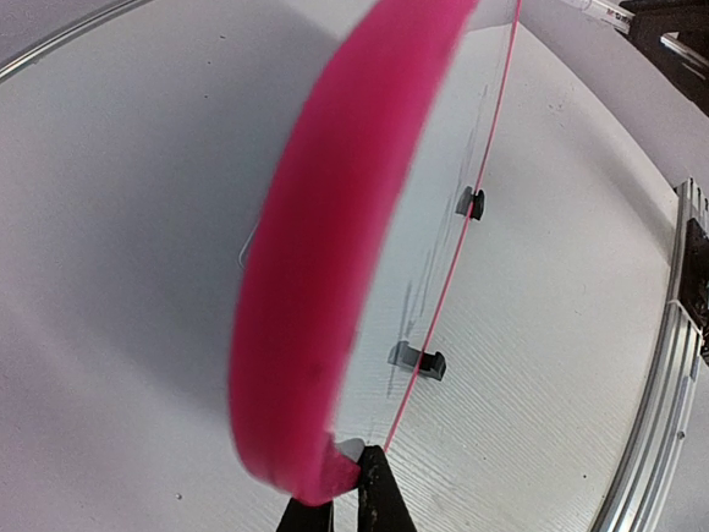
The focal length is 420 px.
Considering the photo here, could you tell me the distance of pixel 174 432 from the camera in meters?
0.24

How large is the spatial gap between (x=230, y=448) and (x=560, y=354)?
0.997 feet

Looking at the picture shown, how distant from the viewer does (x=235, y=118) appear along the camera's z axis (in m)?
0.33

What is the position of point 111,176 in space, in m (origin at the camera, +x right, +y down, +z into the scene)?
(-0.185, -0.066, 0.275)

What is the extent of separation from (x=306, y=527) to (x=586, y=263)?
448 millimetres

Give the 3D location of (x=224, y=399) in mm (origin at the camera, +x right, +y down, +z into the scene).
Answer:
(-85, 88, 255)

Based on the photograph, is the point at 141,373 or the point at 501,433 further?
the point at 501,433

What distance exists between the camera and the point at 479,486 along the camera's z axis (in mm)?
292

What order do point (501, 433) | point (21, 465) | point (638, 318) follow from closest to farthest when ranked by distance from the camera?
point (21, 465) → point (501, 433) → point (638, 318)

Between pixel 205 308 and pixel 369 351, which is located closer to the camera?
pixel 205 308

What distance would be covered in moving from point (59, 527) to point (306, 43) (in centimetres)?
47.1

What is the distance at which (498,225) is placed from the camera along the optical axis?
38.6 cm

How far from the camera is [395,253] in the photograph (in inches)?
13.23

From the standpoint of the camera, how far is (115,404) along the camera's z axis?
22.8 cm

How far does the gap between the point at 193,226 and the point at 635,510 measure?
0.51 meters

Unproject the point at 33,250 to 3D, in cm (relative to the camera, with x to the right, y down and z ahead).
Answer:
(-22.9, -0.9, 23.7)

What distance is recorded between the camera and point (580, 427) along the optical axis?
34.3 cm

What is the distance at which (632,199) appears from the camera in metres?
0.51

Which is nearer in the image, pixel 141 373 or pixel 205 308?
pixel 141 373

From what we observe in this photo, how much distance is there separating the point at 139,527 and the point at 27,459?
0.285 ft

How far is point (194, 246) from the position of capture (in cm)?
28.2

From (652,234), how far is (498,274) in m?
0.34

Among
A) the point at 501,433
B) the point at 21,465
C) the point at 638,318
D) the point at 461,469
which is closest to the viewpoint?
the point at 21,465
